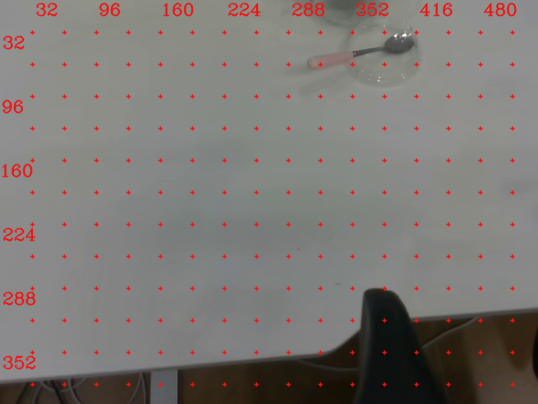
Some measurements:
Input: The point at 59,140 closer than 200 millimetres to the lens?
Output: No
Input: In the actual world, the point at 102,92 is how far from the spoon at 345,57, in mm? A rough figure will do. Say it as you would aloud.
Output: Two hundred sixty-eight millimetres
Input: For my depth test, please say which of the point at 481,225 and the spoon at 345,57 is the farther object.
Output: The spoon at 345,57
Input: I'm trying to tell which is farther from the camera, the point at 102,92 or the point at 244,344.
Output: The point at 102,92
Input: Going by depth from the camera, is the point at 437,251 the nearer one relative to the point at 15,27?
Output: Yes
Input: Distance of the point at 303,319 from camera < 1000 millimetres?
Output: Yes
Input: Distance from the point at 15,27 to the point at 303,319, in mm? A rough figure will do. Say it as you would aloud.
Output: Four hundred sixty-four millimetres
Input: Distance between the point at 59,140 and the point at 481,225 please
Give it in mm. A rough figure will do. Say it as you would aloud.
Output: Four hundred thirty-one millimetres
